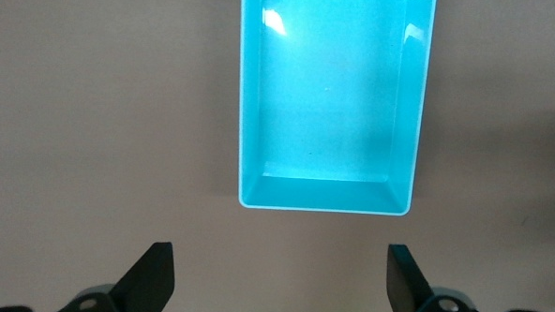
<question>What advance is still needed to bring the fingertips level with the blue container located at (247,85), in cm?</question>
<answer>34 centimeters</answer>
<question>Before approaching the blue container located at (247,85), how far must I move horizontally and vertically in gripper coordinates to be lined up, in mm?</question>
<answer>left by 67 millimeters and up by 90 millimeters</answer>
